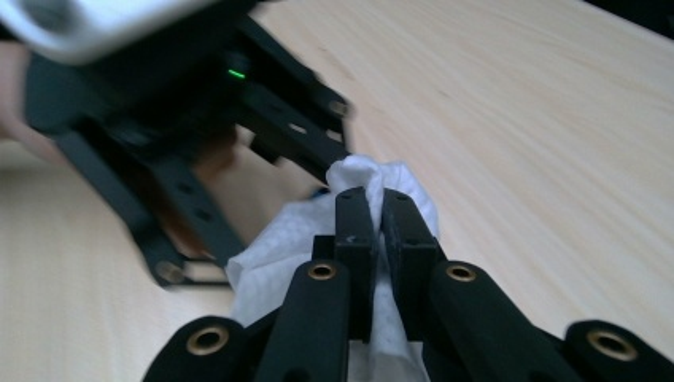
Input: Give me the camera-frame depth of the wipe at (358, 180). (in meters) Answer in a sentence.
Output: The camera sees the wipe at (358, 180) at a depth of 0.109 m.
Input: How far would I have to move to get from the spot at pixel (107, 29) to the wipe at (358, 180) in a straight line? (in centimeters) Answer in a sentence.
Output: The real-world distance between the spot at pixel (107, 29) and the wipe at (358, 180) is approximately 7.4 cm.
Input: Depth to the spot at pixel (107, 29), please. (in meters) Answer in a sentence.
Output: The distance between the lens and the spot at pixel (107, 29) is 0.074 m.
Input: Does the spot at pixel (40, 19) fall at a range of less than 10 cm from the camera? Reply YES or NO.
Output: YES.
